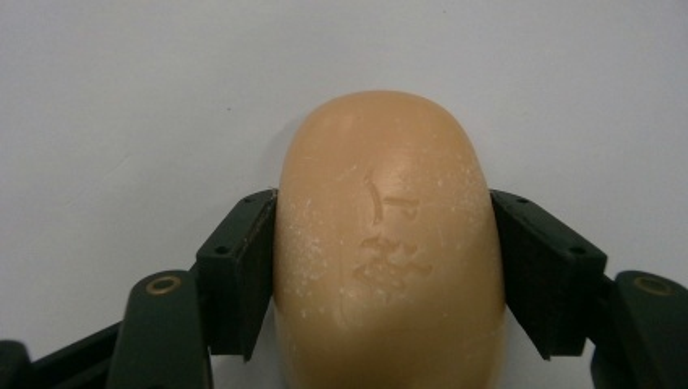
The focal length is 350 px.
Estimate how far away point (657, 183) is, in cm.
11.4
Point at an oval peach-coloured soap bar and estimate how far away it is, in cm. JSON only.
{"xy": [390, 289], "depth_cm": 6.8}
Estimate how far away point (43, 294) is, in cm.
10.4
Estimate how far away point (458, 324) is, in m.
0.07
